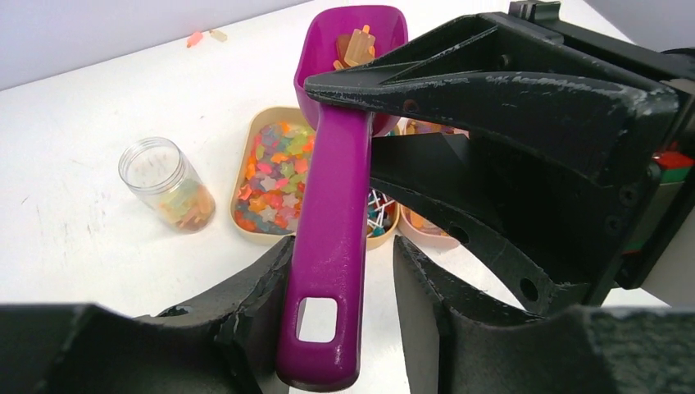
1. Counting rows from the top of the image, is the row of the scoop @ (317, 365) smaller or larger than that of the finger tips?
Larger
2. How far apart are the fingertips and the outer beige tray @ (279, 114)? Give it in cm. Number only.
39.2
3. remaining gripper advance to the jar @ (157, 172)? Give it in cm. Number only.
17.2
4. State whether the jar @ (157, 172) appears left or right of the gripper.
left
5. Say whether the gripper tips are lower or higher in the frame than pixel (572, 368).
Higher
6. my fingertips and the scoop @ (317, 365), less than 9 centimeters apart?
Yep
